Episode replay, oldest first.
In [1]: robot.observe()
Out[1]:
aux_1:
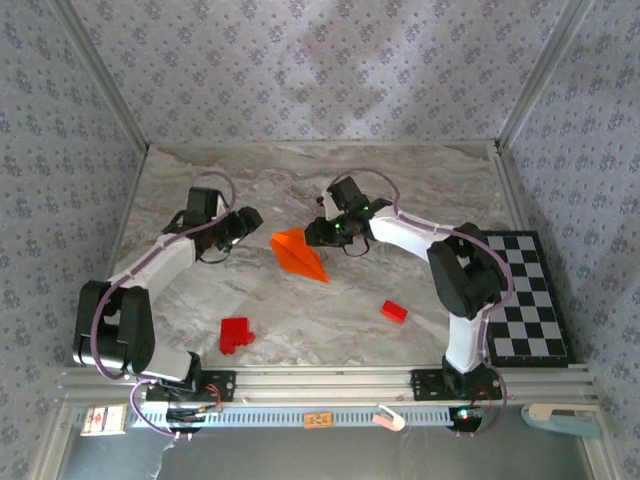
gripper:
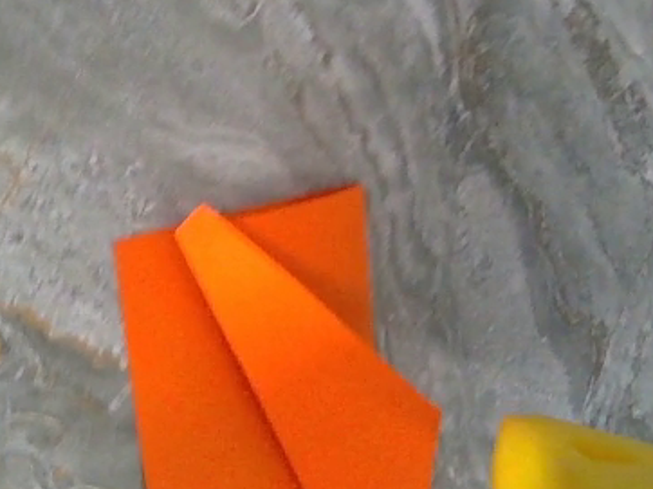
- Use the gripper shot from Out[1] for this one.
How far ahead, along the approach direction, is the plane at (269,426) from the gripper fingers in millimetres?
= 104
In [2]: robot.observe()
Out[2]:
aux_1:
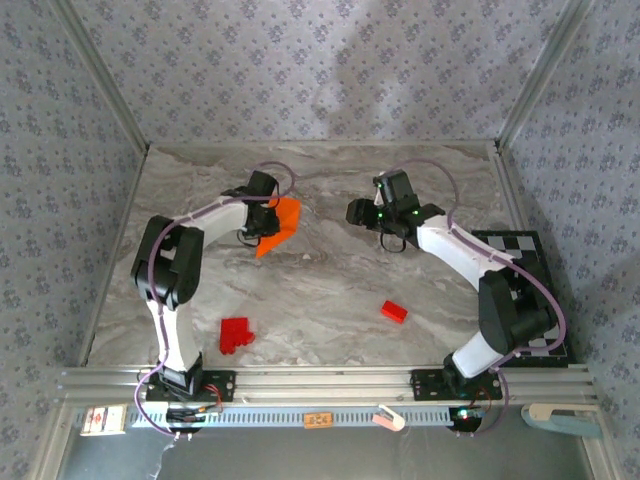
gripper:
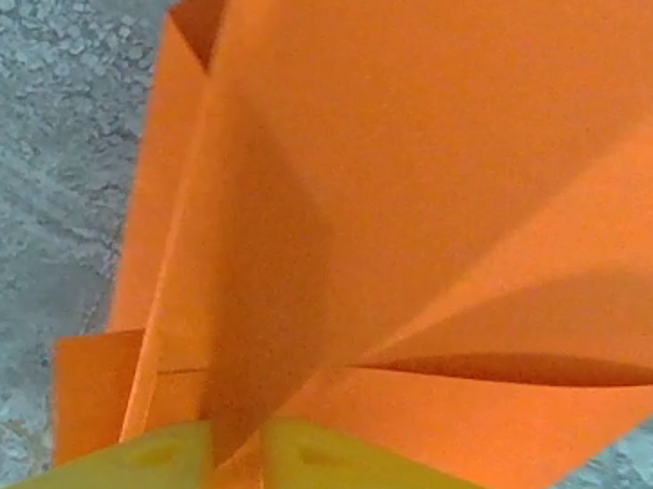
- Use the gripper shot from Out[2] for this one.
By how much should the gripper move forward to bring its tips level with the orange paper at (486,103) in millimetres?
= 16
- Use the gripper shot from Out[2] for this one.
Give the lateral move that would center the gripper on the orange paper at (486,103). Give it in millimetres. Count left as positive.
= -31
